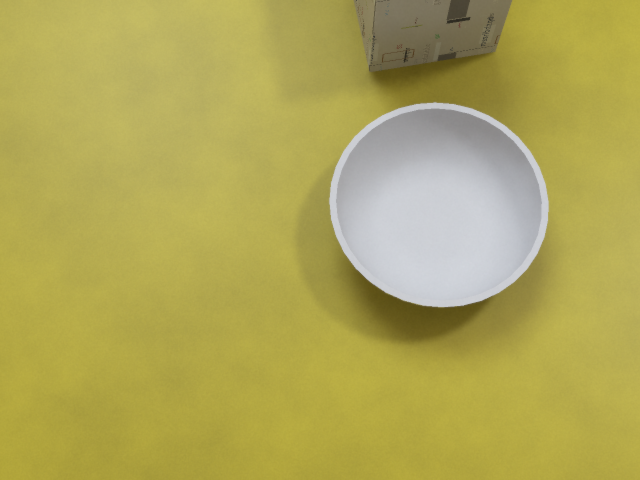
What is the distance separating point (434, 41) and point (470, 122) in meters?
0.047

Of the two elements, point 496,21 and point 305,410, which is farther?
point 496,21

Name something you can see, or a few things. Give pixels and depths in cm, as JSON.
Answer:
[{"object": "bowl", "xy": [439, 205], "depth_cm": 47.1}]

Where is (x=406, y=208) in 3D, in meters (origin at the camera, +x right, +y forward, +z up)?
(0.041, 0.470, 0.015)

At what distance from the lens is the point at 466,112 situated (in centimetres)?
46.0

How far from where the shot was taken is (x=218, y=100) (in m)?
0.494

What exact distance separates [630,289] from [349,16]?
0.196m

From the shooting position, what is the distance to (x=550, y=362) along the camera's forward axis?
17.72 inches

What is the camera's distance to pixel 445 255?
46.3cm

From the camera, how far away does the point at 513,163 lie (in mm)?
461

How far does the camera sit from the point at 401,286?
44.8 cm

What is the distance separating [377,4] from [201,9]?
0.114 m

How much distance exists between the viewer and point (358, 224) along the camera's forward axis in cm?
46.1

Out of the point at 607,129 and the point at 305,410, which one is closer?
the point at 305,410

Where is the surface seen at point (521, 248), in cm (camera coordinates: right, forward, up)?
(9.2, 44.9, -0.4)

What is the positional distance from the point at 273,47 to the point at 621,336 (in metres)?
0.222

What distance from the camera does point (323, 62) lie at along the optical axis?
1.642 feet
